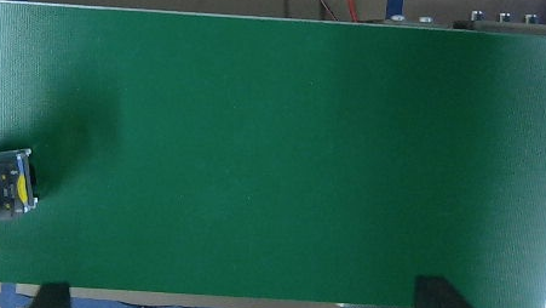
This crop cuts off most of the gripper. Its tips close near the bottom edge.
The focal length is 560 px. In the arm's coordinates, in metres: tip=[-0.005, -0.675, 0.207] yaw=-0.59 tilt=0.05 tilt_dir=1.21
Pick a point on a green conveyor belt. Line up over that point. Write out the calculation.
Green conveyor belt: pixel (220, 155)
Where the gripper would land: (224, 189)
Offset right in the picture: about -0.002 m
Offset up in the picture: about 0.017 m
Picture right, in the arm's axes = (cos(yaw), sin(yaw)) = (cos(-0.59), sin(-0.59)) = (0.831, -0.556)
Picture up, in the arm's axes = (-sin(yaw), cos(yaw)) = (0.556, 0.831)
Move = offset right * picture right + offset up * picture up = -0.002 * (0.831, -0.556) + 0.017 * (0.556, 0.831) = (0.008, 0.015) m
Goal = tip + move = (-0.005, -0.675) + (0.008, 0.015) = (0.003, -0.660) m
Distance to move = sqrt(0.008^2 + 0.015^2) = 0.017 m
Lined up before moving (within 0.02 m)? 0.017 < 0.02, so yes
